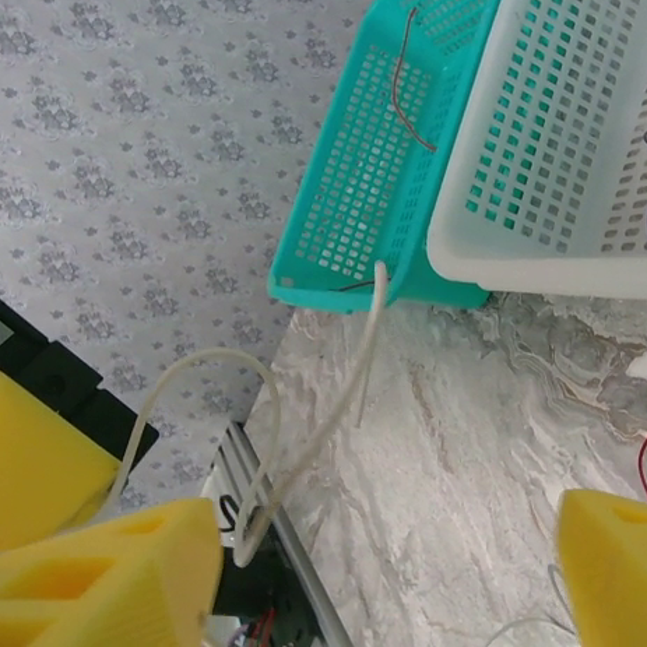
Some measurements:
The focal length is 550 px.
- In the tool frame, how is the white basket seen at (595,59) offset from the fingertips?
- right: 14.6 cm, up: 7.1 cm and forward: 33.7 cm
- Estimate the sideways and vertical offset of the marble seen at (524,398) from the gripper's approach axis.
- right: 9.7 cm and down: 14.0 cm
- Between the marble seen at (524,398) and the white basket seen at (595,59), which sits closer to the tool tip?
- the marble
